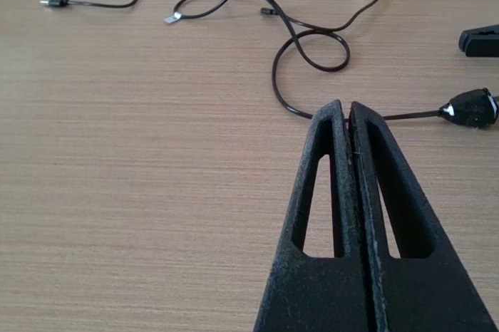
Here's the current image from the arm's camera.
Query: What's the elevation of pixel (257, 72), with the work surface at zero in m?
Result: 0.000 metres
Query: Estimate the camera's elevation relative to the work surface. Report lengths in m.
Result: 0.265 metres
